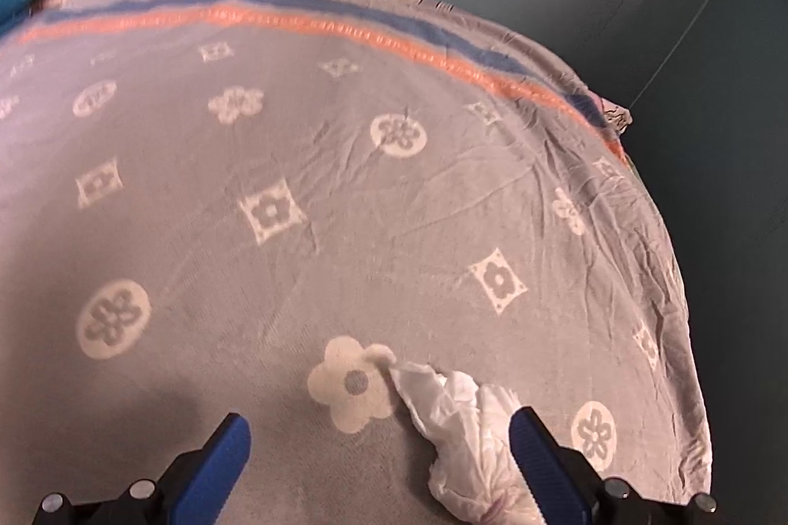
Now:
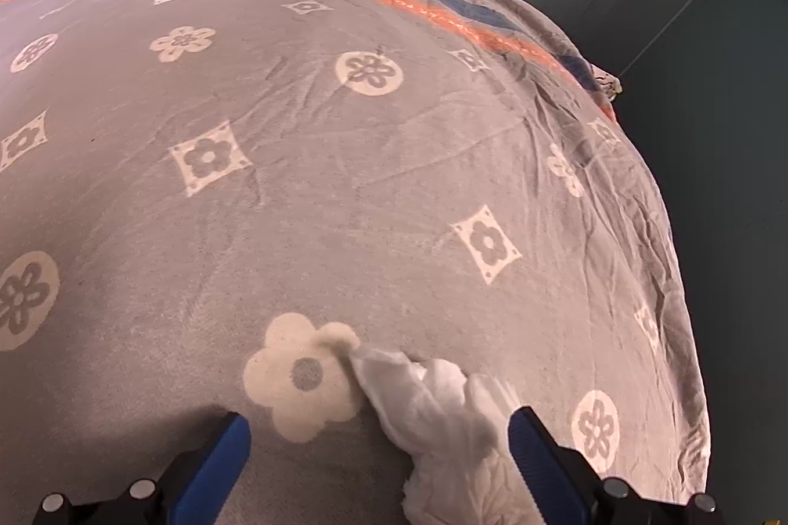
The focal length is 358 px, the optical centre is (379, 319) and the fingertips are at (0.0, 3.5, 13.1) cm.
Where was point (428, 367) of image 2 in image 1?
[448, 377]
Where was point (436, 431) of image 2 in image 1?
[453, 423]
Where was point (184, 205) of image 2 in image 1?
[255, 251]
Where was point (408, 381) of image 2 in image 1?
[433, 385]
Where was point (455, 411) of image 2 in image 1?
[468, 409]
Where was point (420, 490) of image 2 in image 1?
[442, 470]
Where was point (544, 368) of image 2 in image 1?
[545, 381]
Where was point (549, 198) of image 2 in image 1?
[554, 238]
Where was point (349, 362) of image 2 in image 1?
[388, 373]
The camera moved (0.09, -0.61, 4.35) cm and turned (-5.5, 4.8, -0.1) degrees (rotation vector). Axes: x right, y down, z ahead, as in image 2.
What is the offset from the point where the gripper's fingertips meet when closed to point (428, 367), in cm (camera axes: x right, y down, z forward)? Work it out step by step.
Match in image 1: (448, 377)
Lens distortion: small
Corrected for the turn = (448, 377) rotated by (5.5, -4.8, 0.1) degrees = (417, 342)
Disparity in y = 342 - 367 = -25 px
Pixels from centre = 342 - 319 = 23 px
Depth = (focal length * move down - pixels from centre * move ahead) / disparity = (358 * (-0.61) - 23 * 4.35) / (-25) = (-218.38 - 100.05) / (-25) = -318.43 / (-25) = 12.7 cm
Right of the camera = (x - centre x) * depth / focal length = (428 - 379) * 12.7 / 358 = 1.7 cm
Down from the camera = (y - centre y) * depth / focal length = (367 - 319) * 12.7 / 358 = 1.7 cm
Offset = (right, down, depth) - fingertips = (1.7, 1.7, 12.7) - (0.0, 3.5, 13.1) = (1.7, -1.8, -0.4) cm
Between the fingers? maybe
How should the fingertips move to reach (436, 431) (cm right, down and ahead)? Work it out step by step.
Match in image 1: (453, 423)
Lens distortion: small
Corrected for the turn = (453, 423) rotated by (5.5, -4.8, 0.1) degrees = (421, 386)
Disparity in y = 386 - 431 = -45 px
Pixels from centre = 386 - 319 = 67 px
Depth = (focal length * move down - pixels from centre * move ahead) / disparity = (358 * (-0.61) - 67 * 4.35) / (-45) = (-218.38 - 291.45) / (-45) = -509.83 / (-45) = 11.3 cm
Right of the camera ~ 1.9 cm
Down from the camera ~ 3.7 cm
Offset = (right, down, depth) - fingertips = (1.9, 3.7, 11.3) - (0.0, 3.5, 13.1) = (1.9, 0.2, -1.8) cm
Between the fingers? yes
